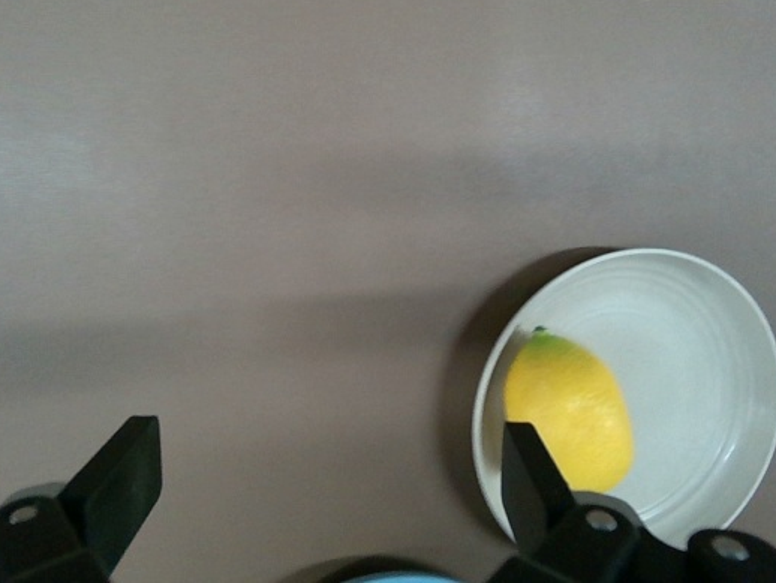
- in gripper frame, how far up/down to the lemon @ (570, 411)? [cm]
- down: 3.8 centimeters
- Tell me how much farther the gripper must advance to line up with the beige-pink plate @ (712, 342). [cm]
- 18.9 centimeters
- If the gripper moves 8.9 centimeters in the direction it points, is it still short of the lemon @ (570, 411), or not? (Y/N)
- Y
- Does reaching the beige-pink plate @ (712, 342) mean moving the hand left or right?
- right
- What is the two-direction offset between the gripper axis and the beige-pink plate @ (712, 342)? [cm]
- right: 22.1 centimeters, down: 2.4 centimeters
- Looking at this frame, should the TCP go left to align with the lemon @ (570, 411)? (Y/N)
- N
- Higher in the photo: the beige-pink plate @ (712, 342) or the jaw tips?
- the beige-pink plate @ (712, 342)
